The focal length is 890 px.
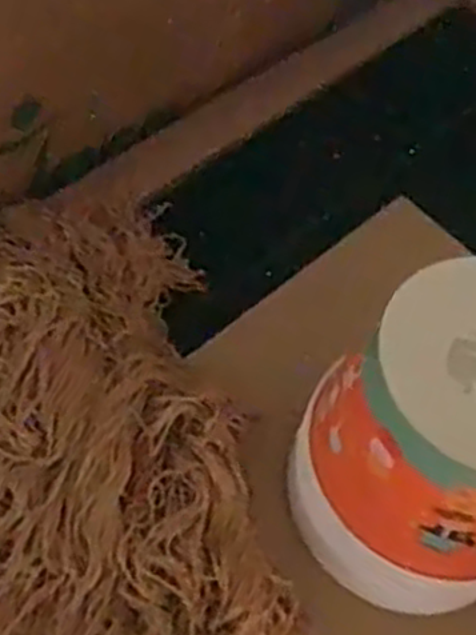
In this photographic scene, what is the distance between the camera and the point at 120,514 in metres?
0.600

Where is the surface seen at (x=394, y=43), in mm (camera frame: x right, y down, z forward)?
(152, -267, 861)

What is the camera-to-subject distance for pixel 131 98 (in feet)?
2.502

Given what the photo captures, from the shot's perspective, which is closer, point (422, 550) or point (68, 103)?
point (422, 550)

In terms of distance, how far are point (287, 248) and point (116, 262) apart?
0.580ft

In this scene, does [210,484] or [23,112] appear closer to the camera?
[210,484]

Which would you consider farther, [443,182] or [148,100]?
[443,182]

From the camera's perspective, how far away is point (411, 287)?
0.503 m

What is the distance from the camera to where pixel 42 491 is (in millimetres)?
599

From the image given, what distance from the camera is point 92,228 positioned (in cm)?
72.2

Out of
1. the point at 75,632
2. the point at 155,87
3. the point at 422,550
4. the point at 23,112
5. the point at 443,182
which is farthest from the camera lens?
the point at 443,182

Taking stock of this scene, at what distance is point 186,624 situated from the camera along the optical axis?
591 mm

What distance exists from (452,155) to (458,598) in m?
0.439

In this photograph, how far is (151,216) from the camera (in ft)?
2.508

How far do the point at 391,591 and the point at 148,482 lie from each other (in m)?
0.177

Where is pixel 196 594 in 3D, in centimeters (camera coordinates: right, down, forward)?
(-2.8, 17.5, 59.3)

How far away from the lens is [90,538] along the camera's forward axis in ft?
1.952

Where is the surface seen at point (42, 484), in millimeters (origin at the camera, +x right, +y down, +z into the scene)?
(-131, 111, 599)

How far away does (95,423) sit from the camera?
61.2 cm

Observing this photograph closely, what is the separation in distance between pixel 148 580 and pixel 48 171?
1.120ft

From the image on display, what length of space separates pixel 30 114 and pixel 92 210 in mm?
97

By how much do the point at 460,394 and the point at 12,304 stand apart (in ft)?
1.044

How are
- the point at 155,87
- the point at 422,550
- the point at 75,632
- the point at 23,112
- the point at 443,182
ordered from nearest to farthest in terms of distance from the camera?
the point at 422,550 < the point at 75,632 < the point at 23,112 < the point at 155,87 < the point at 443,182
